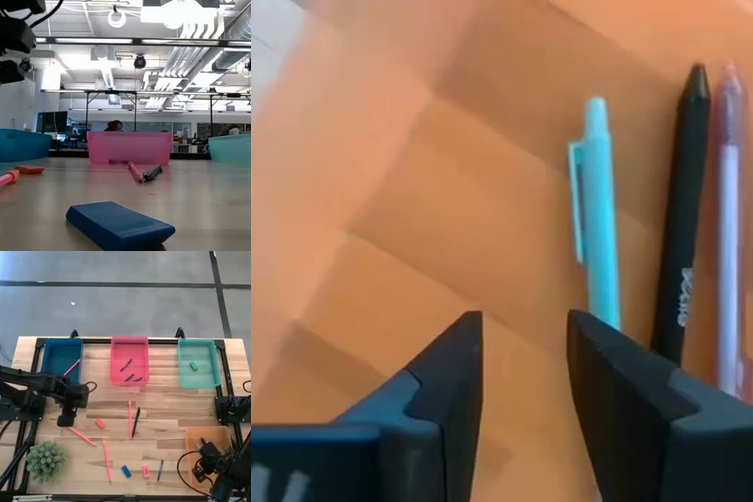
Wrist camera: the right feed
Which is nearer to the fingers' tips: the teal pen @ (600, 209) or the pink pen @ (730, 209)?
teal pen
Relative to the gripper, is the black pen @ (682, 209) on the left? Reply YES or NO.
NO
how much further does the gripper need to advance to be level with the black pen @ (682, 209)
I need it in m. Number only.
0.042
